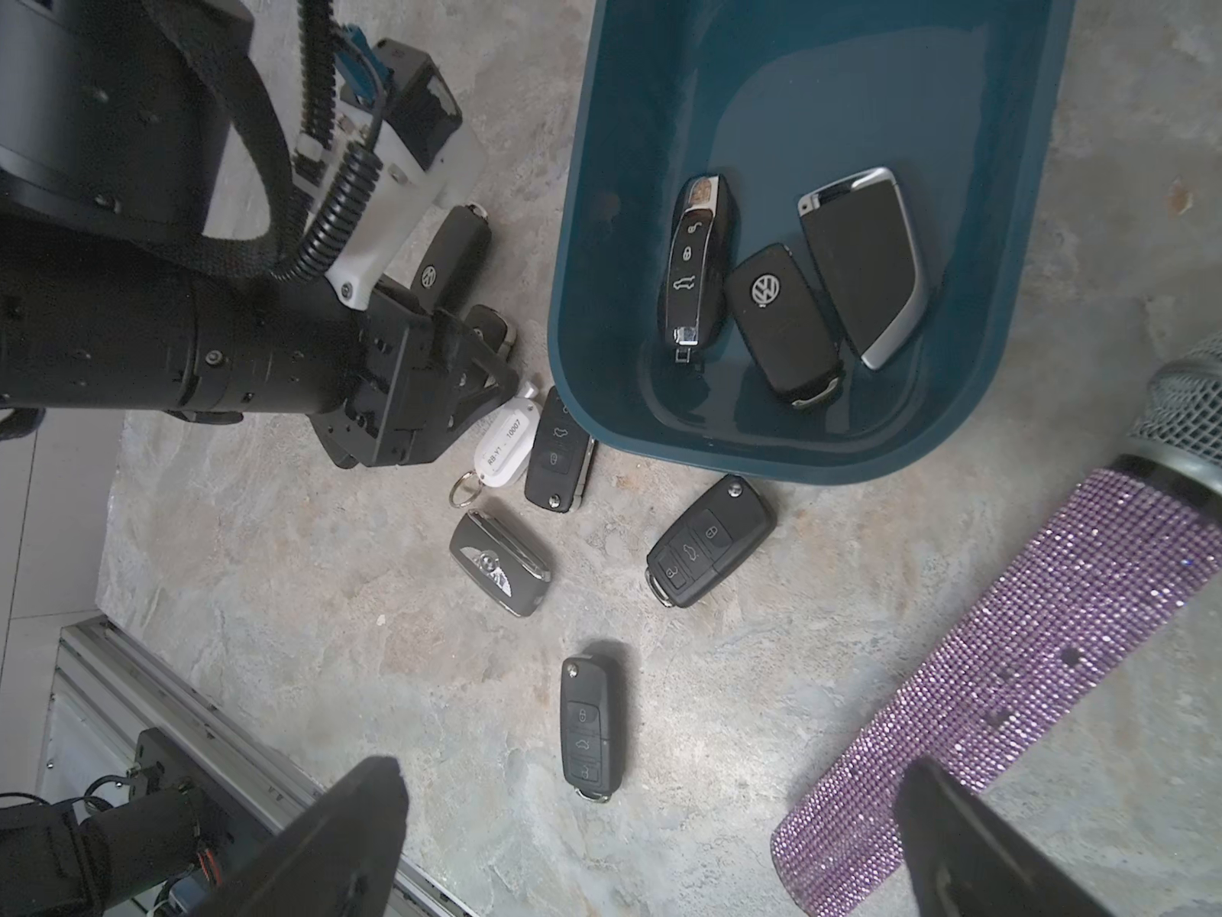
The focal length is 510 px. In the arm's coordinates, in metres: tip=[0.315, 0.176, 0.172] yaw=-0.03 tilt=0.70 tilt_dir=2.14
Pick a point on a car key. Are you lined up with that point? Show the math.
Car key: at (725, 523)
Where the gripper would land if it went straight down: (797, 630)
Offset right in the image ≈ -0.029 m
Offset up in the image ≈ 0.046 m
Image right, in the arm's axes = (cos(yaw), sin(yaw)) = (cos(-0.03), sin(-0.03)) = (1.000, -0.030)
Image up, in the arm's axes = (-sin(yaw), cos(yaw)) = (0.030, 1.000)
Move = offset right * image right + offset up * image up = -0.029 * (1.000, -0.030) + 0.046 * (0.030, 1.000) = (-0.028, 0.047) m
New position = tip + move = (0.315, 0.176) + (-0.028, 0.047) = (0.287, 0.223) m
Length of the move = sqrt((-0.028)^2 + 0.047^2) = 0.055 m
Lined up (within 0.02 m)? 0.055 >= 0.02, so no
